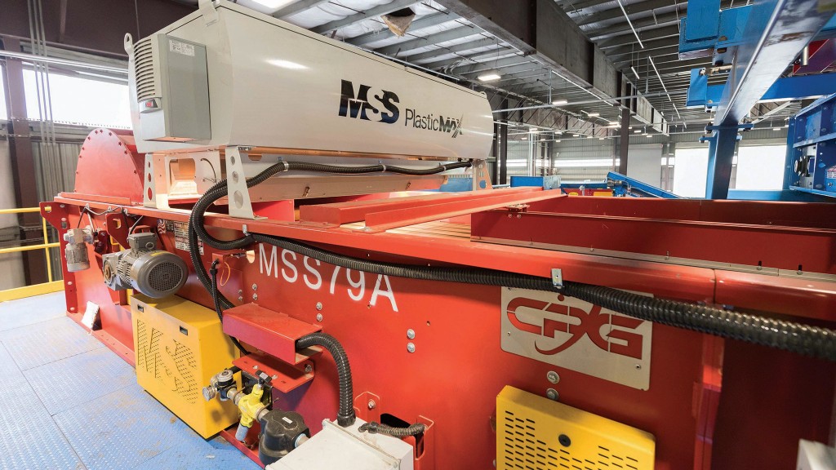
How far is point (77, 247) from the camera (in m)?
3.336
